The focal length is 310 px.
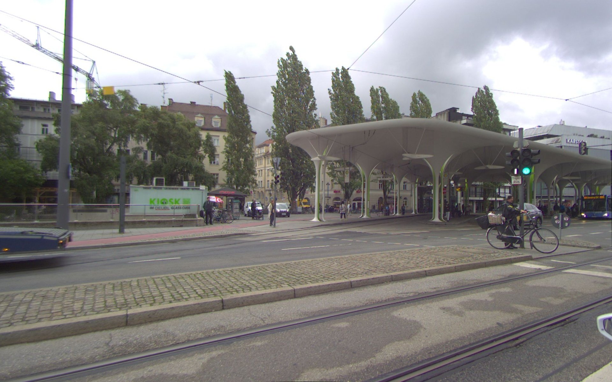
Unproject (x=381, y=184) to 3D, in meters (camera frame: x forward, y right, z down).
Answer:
(63.92, 14.93, -1.66)

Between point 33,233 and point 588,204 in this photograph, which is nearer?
point 33,233

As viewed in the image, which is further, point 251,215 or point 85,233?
point 251,215

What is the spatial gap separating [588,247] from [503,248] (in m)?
3.69

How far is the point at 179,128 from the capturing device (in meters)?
45.0

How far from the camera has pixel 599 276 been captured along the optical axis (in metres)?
6.21

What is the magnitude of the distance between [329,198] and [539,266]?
6308 cm

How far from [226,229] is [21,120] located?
5833 cm

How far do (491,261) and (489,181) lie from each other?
71940 mm

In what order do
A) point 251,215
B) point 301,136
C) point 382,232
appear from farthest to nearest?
point 251,215
point 301,136
point 382,232

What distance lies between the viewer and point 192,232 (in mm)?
13093

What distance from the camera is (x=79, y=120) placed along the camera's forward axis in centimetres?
4302

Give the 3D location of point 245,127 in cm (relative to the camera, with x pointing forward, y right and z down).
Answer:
(5366, -1069, -1090)

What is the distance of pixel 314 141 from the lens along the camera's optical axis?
25565 millimetres

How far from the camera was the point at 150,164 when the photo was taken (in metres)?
46.2

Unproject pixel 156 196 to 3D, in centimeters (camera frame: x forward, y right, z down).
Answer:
(2512, -1213, 25)

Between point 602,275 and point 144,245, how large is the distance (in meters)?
12.2

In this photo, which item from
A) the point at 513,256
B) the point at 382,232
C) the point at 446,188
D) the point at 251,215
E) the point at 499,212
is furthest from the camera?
the point at 446,188

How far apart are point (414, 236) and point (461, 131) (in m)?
11.6

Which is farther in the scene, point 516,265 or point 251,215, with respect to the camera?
point 251,215

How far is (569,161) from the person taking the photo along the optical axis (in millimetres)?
39230

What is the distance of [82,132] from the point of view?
4007 cm

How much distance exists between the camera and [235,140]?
168ft
